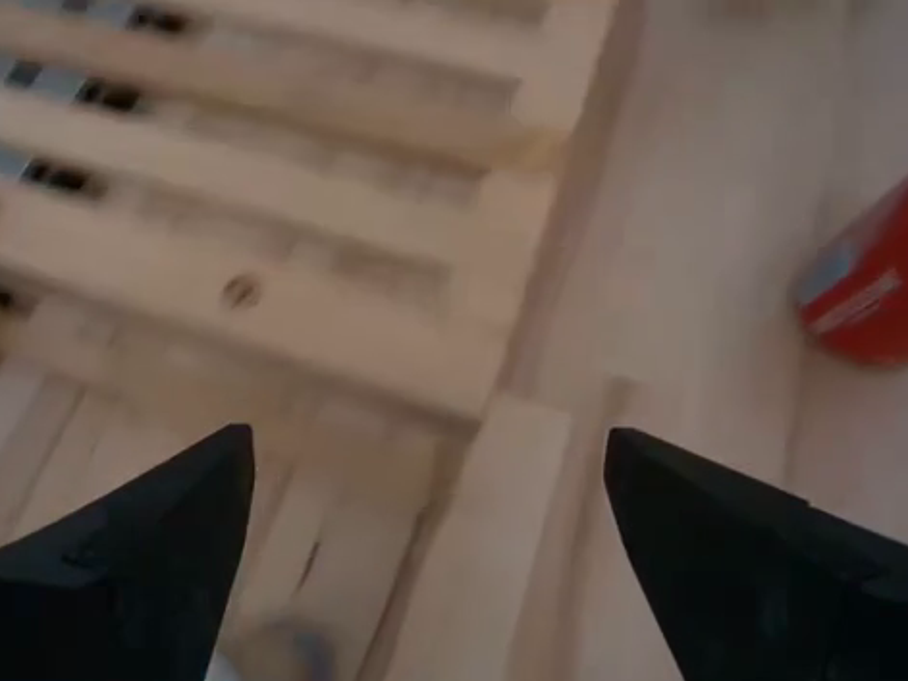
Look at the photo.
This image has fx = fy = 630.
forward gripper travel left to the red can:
14.0 cm
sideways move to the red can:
Right 18.9 cm
